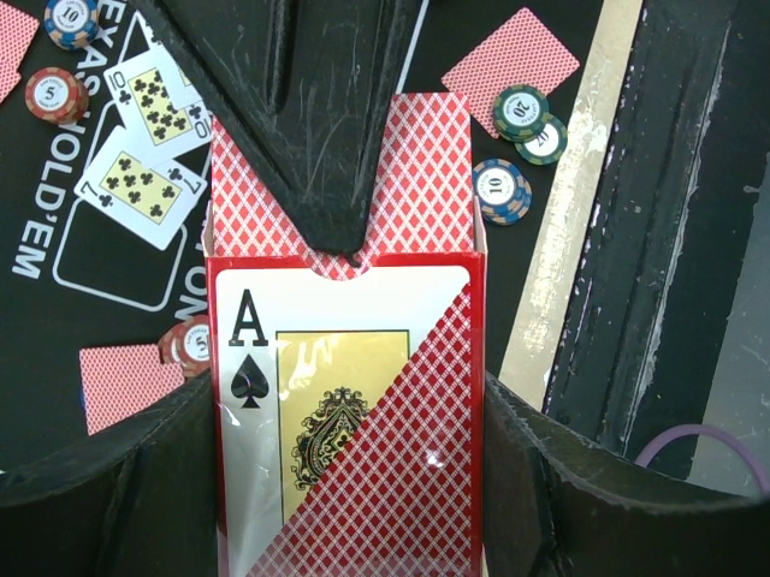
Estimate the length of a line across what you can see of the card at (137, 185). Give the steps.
Actual size ≈ 8.8 cm
Opposite edges: (94, 157), (185, 217)
Size in pixels = √((185 − 94)² + (217 − 157)²) = 109 px
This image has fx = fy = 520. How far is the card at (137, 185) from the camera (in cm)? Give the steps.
Distance = focal length × actual size ÷ size in pixels = 520 × 8.8 ÷ 109 = 42.0 cm
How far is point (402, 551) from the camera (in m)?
0.119
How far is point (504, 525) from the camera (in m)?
0.101
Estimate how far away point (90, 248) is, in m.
0.394
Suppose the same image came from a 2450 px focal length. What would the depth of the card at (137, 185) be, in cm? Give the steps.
Distance = focal length × actual size ÷ size in pixels = 2450 × 8.8 ÷ 109 = 197.8 cm
